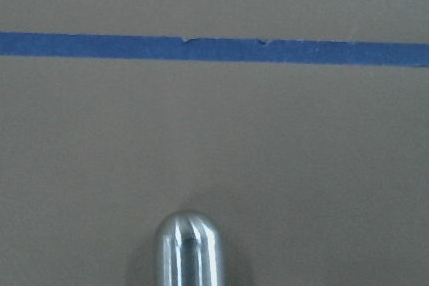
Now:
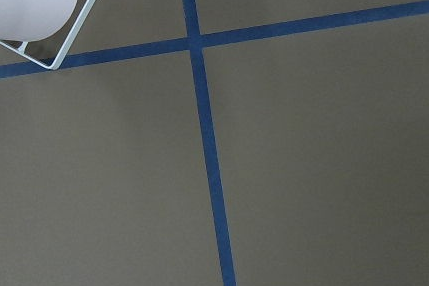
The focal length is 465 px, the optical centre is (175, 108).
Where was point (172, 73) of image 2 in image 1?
out of view
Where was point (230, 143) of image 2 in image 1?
out of view
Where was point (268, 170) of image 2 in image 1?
out of view
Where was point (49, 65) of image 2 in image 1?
out of view
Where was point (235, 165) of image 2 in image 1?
out of view
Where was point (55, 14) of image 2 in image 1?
out of view
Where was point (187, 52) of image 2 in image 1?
out of view
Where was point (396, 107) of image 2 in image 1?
out of view
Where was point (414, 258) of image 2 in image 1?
out of view
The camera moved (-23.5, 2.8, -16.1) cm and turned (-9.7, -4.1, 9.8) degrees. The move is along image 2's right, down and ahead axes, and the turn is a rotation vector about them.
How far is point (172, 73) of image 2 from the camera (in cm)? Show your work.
Same point in image 1: out of view, so can't triangulate
Estimated depth ~ 35.9 cm
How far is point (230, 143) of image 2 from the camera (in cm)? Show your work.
Same point in image 1: out of view, so can't triangulate
Estimated depth ~ 35.8 cm
